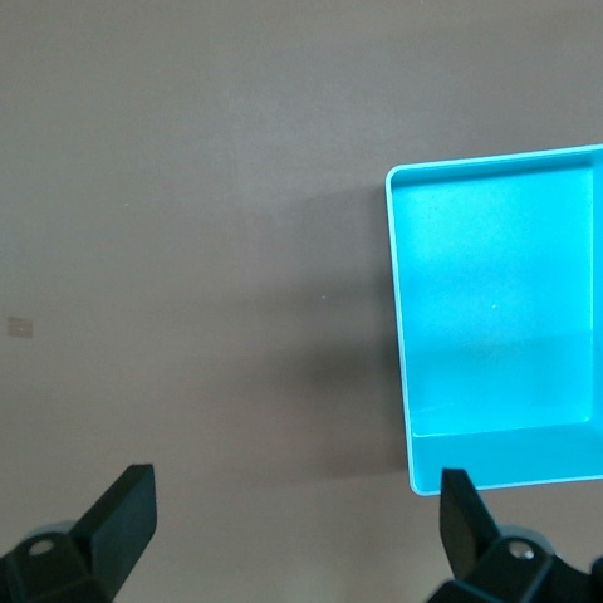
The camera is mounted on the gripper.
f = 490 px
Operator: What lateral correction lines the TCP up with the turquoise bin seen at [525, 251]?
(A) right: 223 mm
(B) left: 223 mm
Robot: A
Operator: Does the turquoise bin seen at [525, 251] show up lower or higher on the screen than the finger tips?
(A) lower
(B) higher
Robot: B
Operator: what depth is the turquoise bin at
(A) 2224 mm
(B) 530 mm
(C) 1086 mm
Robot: B
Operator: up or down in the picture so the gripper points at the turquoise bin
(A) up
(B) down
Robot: A
